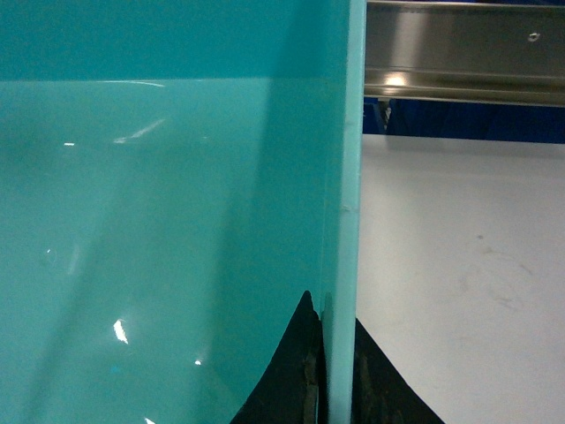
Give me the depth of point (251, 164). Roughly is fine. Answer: 0.19 metres
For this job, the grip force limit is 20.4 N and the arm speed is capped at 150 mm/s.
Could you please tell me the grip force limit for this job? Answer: 20.4 N
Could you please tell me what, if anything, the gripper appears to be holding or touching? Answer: Possibly a large, smooth teal object
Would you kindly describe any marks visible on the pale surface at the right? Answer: Faint brownish smudges or stains
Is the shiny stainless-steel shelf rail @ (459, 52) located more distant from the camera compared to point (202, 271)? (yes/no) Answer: Yes
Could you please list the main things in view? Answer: Teal object, dark gripper tips, white surface, metal rail, dark blue strip
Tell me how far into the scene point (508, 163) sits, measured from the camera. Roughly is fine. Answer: 0.45 metres
